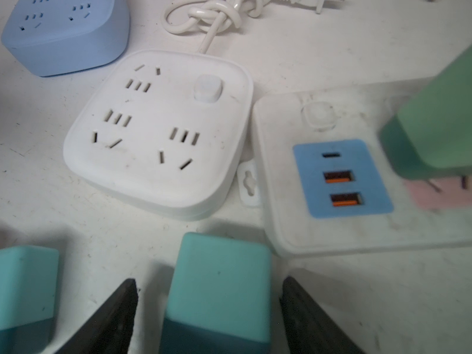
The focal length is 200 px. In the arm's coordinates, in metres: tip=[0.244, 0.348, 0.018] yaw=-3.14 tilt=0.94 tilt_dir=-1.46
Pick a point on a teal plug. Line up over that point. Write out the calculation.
Teal plug: pixel (218, 276)
Going straight down, the gripper lands at: (207, 287)
Error right in the picture ≈ 0.007 m
Error up in the picture ≈ 0.004 m
Picture right, in the arm's axes = (cos(yaw), sin(yaw)) = (cos(-3.14), sin(-3.14)) = (-1.000, -0.002)
Picture up, in the arm's axes = (-sin(yaw), cos(yaw)) = (0.002, -1.000)
Move = error right × picture right + error up × picture up = 0.007 × (-1.000, -0.002) + 0.004 × (0.002, -1.000) = (-0.007, -0.004) m
Goal = tip + move = (0.244, 0.348) + (-0.007, -0.004) = (0.237, 0.344) m
Distance to move = √((-0.007)² + (-0.004)²) = 0.008 m
Lined up before moving (within 0.02 m)? 0.008 < 0.02, so yes
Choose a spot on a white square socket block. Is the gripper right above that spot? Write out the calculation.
White square socket block: pixel (160, 131)
Going straight down, the gripper lands at: (207, 287)
Error right in the picture ≈ -0.023 m
Error up in the picture ≈ 0.070 m
Picture right, in the arm's axes = (cos(yaw), sin(yaw)) = (cos(-3.14), sin(-3.14)) = (-1.000, -0.002)
Picture up, in the arm's axes = (-sin(yaw), cos(yaw)) = (0.002, -1.000)
Move = error right × picture right + error up × picture up = -0.023 × (-1.000, -0.002) + 0.070 × (0.002, -1.000) = (0.023, -0.070) m
Goal = tip + move = (0.244, 0.348) + (0.023, -0.070) = (0.267, 0.278) m
Distance to move = √(0.023² + (-0.070)²) = 0.074 m
Lined up (within 0.02 m)? 0.074 ≥ 0.02, so no
